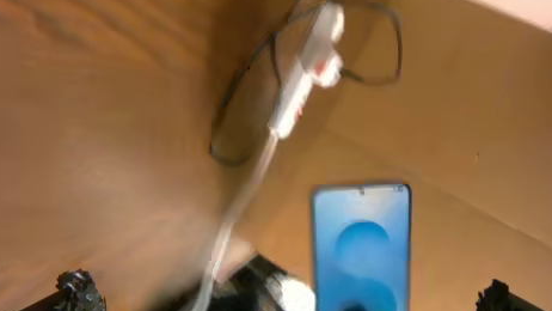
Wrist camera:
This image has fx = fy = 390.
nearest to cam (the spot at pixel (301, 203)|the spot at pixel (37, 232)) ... The spot at pixel (37, 232).
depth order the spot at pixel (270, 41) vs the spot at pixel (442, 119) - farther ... The spot at pixel (442, 119).
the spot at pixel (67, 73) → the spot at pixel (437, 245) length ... 900 mm.
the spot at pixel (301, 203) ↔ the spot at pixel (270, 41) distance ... 648 mm.
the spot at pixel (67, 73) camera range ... 240 mm.
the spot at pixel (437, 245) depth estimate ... 922 mm.
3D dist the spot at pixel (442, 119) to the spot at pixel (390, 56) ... 197 mm.
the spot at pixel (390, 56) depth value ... 945 mm.
